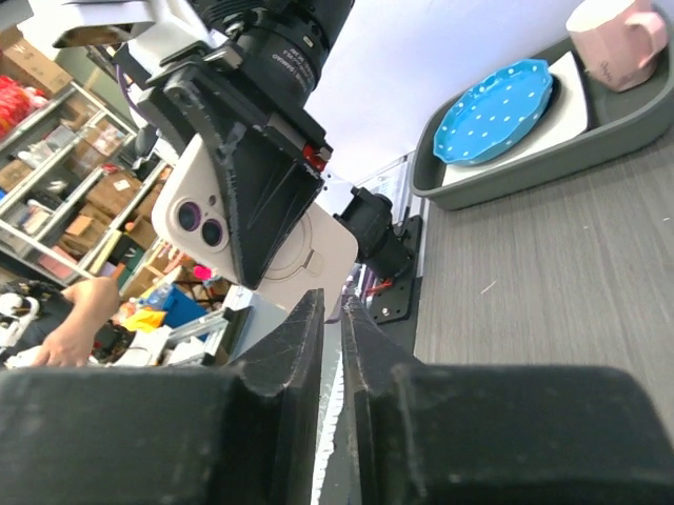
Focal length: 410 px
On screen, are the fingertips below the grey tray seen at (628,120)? yes
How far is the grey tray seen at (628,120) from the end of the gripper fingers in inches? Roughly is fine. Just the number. 18
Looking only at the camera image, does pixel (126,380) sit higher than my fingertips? no
